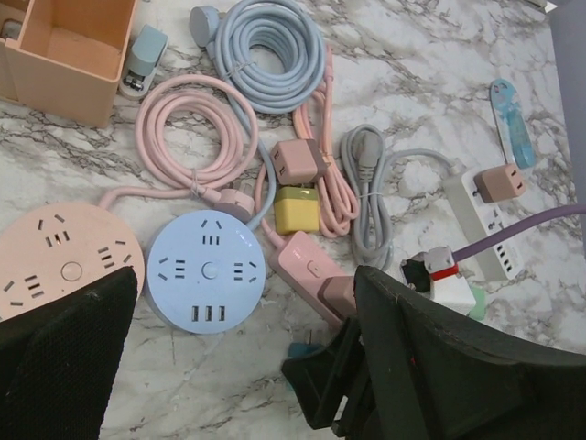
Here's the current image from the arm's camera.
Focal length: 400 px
Input: Which one is less deep in the scene, the point at column 93, row 133 or the point at column 371, row 22?
Output: the point at column 93, row 133
Input: How far does the point at column 482, row 417 lie from the point of view of this shot?
Output: 2.7 inches
Input: So how far is the point at column 342, row 96 from the point at column 338, row 106?
Output: 0.7 inches
Input: Which object lies further away from the lens, the point at column 338, row 106 or the point at column 567, row 286?
Output: the point at column 567, row 286
Input: What depth would a depth sensor at the camera report for the point at column 300, row 289?
Output: 15.6 inches
